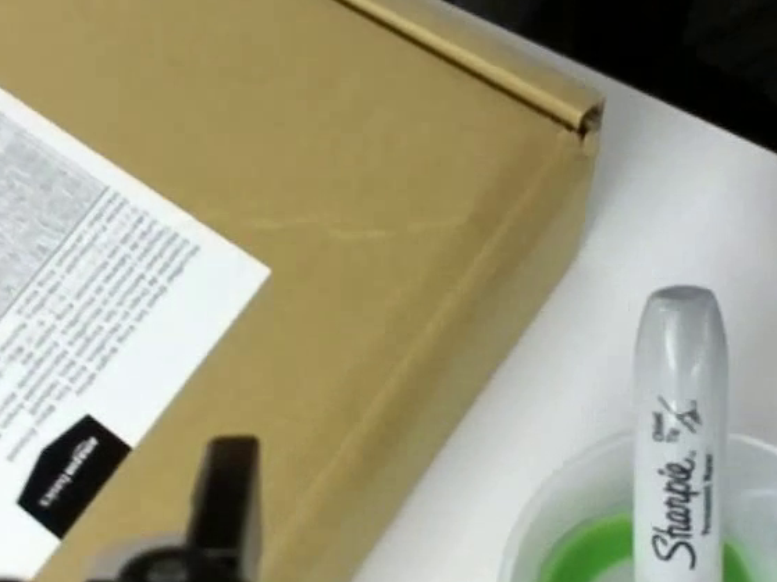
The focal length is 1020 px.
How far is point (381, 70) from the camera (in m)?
0.27
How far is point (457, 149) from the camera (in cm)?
25.7
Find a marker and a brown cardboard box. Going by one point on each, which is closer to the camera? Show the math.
Marker: pixel (683, 347), depth ≈ 20.8 cm
Brown cardboard box: pixel (349, 132), depth ≈ 26.2 cm
Comparison: 20.8 < 26.2
Closer: marker
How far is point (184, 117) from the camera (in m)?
0.27
